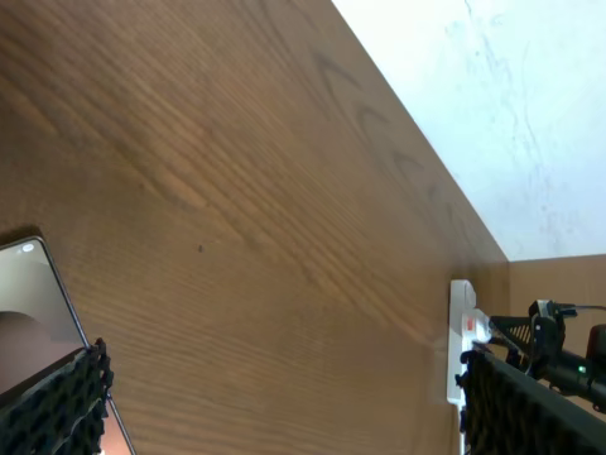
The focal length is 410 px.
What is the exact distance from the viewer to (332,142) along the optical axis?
47.8 centimetres

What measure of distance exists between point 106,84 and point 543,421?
0.29 metres

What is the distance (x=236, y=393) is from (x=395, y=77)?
49.8 cm

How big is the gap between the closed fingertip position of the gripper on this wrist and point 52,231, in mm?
197

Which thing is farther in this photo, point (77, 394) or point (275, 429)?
point (275, 429)

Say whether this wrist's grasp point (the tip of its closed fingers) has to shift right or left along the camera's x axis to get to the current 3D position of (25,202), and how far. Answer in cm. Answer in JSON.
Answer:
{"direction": "left", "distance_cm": 14.9}

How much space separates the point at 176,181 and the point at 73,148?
73 millimetres

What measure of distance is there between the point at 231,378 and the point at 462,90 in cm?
53.4

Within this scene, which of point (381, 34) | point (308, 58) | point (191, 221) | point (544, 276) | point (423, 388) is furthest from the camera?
point (544, 276)

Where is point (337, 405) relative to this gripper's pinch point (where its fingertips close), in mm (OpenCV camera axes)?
(39, 152, 334)

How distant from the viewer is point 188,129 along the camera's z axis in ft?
1.03

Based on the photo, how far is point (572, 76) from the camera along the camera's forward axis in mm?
572

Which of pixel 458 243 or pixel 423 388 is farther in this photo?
pixel 458 243

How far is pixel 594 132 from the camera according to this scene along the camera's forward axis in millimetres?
666

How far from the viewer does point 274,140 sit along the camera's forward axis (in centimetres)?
39.6

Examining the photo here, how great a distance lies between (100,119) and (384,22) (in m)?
0.41

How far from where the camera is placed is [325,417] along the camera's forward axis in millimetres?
409

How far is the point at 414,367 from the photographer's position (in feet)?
1.93

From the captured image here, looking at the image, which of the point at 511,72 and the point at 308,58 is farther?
the point at 511,72

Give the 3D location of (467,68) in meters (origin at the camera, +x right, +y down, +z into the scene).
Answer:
(0.233, -0.225, 0.584)

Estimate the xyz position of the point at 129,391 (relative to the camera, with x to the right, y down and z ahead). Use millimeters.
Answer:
(-109, 103, 254)

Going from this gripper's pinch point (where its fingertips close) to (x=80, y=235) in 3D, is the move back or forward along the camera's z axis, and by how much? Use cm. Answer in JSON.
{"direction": "forward", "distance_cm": 14.6}

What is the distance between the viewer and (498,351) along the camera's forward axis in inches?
27.95

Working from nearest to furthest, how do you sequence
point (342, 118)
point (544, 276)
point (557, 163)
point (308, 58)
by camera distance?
point (308, 58) < point (342, 118) < point (557, 163) < point (544, 276)

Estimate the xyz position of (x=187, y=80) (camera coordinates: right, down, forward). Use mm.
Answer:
(-91, -115, 319)

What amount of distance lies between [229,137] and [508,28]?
40.3cm

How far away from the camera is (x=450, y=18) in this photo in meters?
0.52
